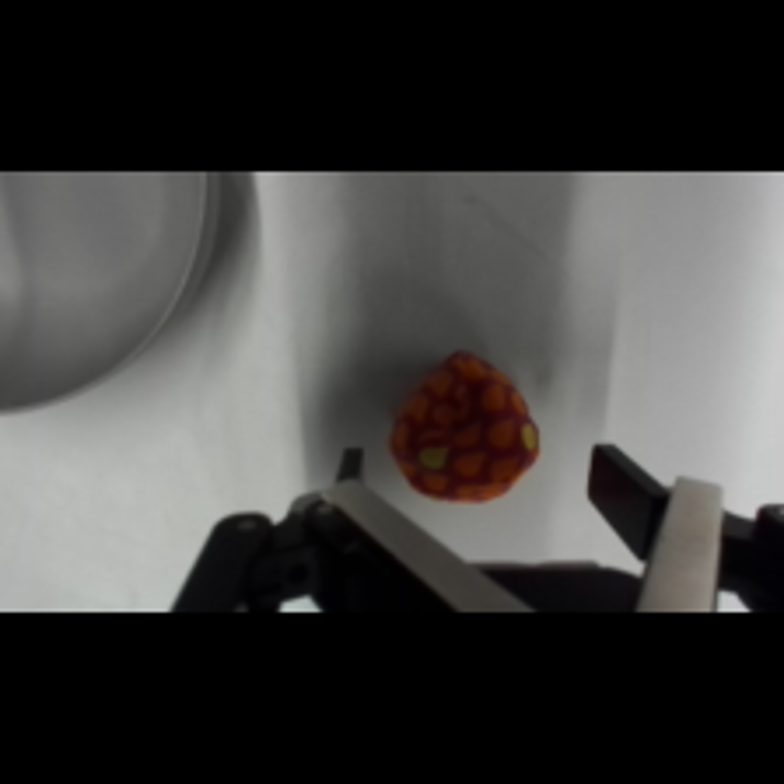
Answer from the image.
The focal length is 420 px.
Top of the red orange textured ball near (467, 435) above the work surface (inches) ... 2.3
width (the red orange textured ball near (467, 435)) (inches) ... 2.2
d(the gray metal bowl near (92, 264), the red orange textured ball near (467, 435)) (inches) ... 7.3
